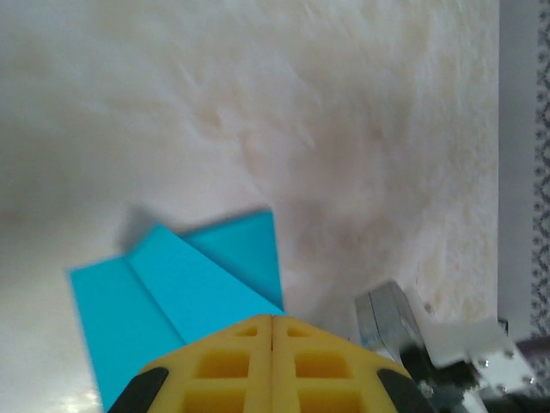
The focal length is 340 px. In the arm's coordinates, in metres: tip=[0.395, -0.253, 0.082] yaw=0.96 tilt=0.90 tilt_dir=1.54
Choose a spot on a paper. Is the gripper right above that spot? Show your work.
Paper: at (172, 293)
Where the gripper would land: (162, 291)
Offset right in the image ≈ 0.004 m
Offset up in the image ≈ -0.001 m
Image right, in the arm's axes = (cos(yaw), sin(yaw)) = (cos(0.96), sin(0.96)) = (0.574, 0.819)
Image up, in the arm's axes = (-sin(yaw), cos(yaw)) = (-0.819, 0.574)
Move = offset right * image right + offset up * image up = 0.004 * (0.574, 0.819) + (-0.001) * (-0.819, 0.574) = (0.003, 0.003) m
Target = tip + move = (0.395, -0.253) + (0.003, 0.003) = (0.398, -0.250) m
Length of the move = sqrt(0.003^2 + 0.003^2) = 0.004 m
Lined up (within 0.02 m)? 0.004 < 0.02, so yes
